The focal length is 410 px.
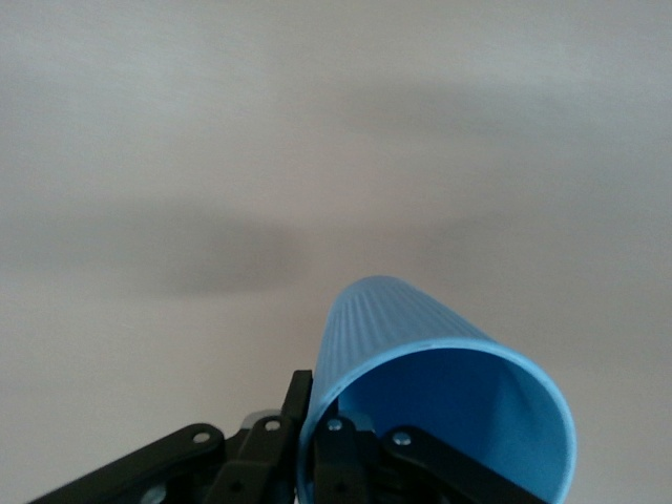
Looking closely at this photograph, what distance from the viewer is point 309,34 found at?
0.27 meters

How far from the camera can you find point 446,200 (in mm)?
323

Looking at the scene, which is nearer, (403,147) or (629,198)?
(403,147)

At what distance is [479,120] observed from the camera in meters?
0.30

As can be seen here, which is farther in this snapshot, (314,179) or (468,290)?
(468,290)

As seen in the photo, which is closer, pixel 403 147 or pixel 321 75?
pixel 321 75

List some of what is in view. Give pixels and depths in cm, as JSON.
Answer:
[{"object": "cup", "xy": [420, 336], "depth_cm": 14.0}]

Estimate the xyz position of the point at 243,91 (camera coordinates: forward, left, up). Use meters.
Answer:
(0.280, 0.066, 0.114)

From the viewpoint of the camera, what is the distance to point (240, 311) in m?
0.34

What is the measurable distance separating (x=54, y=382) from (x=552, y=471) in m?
0.39

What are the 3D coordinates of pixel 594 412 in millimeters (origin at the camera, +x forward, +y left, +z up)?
(429, -272, -166)

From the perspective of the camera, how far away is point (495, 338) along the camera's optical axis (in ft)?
1.25

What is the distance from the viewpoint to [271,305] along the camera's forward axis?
13.59 inches

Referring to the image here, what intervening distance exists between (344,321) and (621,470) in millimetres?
477

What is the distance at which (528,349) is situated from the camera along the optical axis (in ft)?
1.28

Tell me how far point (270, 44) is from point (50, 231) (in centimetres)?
21.4

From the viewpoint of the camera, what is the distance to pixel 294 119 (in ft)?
0.95

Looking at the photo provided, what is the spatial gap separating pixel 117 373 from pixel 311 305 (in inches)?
7.25
